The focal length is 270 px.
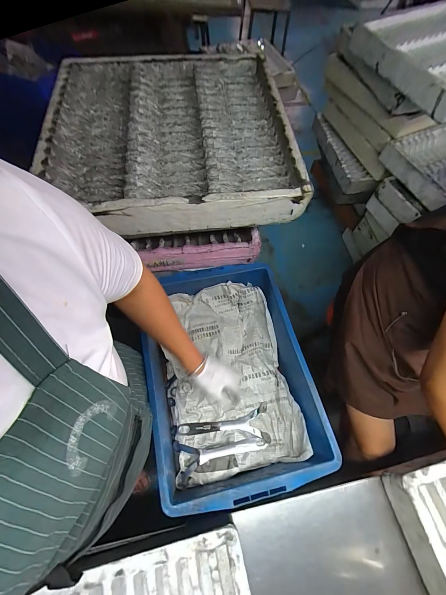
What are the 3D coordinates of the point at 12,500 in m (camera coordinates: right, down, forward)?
(-0.152, 0.146, 0.194)

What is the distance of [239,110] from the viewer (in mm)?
683

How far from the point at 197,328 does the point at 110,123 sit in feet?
1.76

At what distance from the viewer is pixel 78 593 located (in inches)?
16.69

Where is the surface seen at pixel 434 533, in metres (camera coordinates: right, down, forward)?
(0.380, 0.423, 0.484)

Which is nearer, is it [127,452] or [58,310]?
[58,310]

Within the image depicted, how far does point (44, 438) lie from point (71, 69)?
86.3cm

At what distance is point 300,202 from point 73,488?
54.4 cm

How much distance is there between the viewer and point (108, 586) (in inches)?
16.99

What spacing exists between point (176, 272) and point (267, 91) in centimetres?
49.3

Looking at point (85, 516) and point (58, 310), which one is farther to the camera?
point (85, 516)

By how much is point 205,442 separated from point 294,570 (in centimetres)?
27.9

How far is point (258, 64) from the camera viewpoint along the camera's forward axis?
703 millimetres

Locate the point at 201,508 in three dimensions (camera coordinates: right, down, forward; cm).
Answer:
(-3.8, 37.4, 47.8)

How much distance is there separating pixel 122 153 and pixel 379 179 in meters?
1.24

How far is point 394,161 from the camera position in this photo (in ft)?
3.64

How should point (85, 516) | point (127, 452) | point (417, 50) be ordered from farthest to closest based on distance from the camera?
point (417, 50), point (127, 452), point (85, 516)

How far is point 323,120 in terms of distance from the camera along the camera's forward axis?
1483mm

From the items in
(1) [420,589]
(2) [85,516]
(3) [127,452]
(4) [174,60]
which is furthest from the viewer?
(4) [174,60]

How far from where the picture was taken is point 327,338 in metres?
1.25

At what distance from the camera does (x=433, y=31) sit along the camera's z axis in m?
1.00

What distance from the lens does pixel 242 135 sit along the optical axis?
63.3 cm

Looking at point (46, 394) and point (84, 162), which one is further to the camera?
point (84, 162)
